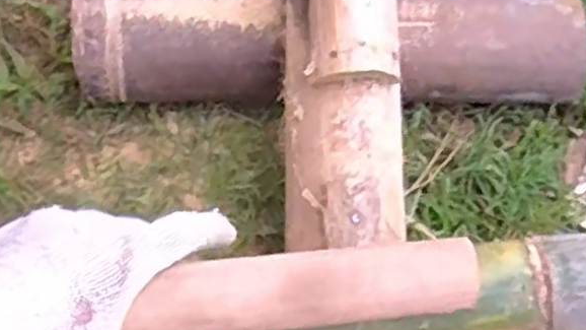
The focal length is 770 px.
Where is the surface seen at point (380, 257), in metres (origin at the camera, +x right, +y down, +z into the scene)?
(0.049, 0.052, 0.436)

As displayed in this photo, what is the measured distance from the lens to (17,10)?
736 mm

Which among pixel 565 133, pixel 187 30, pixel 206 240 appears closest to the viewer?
pixel 206 240

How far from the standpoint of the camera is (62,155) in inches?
27.80

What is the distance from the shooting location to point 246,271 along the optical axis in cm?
43.2

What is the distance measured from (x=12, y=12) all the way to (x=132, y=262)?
42.3 cm

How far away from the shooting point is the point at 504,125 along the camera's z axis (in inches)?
27.62

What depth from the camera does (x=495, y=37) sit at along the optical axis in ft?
2.124

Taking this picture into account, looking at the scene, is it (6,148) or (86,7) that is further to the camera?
(6,148)

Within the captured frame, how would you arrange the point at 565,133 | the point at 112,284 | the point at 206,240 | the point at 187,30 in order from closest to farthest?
the point at 112,284, the point at 206,240, the point at 187,30, the point at 565,133

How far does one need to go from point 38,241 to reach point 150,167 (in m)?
0.281

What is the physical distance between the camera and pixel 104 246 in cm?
40.3

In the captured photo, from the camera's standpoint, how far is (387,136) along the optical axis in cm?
57.1

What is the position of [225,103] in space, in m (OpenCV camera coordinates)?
(-0.061, -0.056, 0.701)

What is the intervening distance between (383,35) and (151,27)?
200 mm

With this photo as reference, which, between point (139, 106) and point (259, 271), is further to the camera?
point (139, 106)

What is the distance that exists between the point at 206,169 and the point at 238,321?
25.6 cm

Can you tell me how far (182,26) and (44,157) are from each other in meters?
0.185

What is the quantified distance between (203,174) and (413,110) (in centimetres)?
19.8

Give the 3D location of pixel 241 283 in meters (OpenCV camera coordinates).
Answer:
(-0.027, 0.064, 0.427)

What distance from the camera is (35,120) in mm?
720

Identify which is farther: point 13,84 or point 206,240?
point 13,84

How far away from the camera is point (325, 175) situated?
539mm
